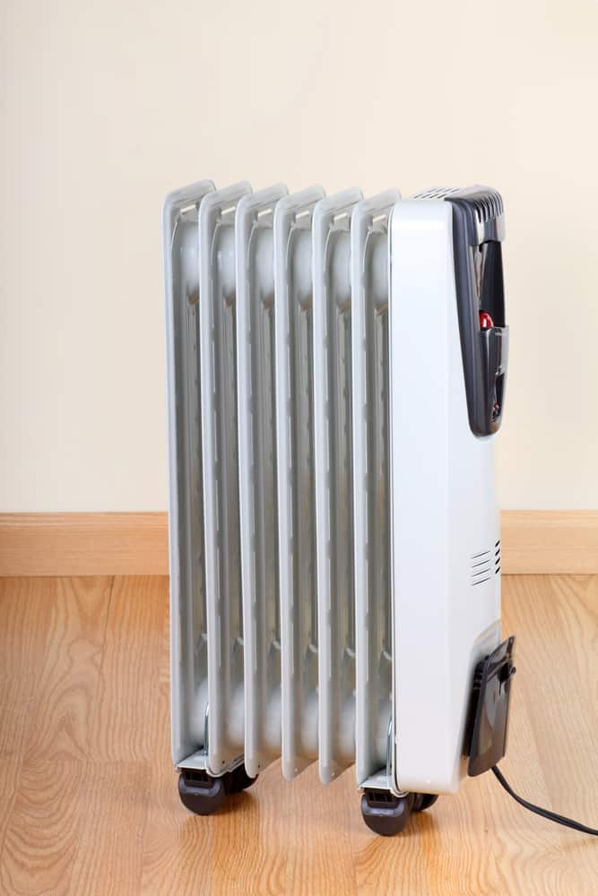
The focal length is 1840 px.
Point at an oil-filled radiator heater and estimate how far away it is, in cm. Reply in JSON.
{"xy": [334, 490], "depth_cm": 180.7}
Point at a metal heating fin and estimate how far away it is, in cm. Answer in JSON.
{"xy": [297, 478], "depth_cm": 182.7}
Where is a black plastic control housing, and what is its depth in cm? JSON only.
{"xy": [479, 299], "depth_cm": 173.8}
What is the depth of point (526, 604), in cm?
252.9
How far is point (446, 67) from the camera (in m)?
2.492
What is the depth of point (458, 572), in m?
1.761
